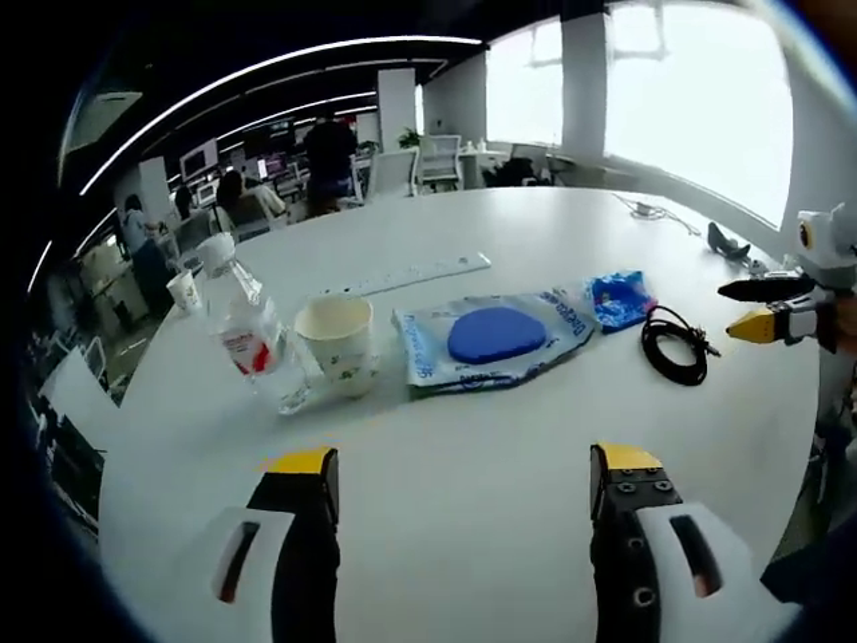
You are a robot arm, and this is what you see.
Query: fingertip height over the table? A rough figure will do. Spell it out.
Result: Ninety-four millimetres
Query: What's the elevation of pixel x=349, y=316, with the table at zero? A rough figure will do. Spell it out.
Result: Sixty-seven millimetres
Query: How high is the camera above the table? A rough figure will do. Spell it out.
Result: Two hundred twelve millimetres
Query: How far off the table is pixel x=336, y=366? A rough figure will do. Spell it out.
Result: Forty-nine millimetres
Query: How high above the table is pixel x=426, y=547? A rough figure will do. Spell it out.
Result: Zero millimetres
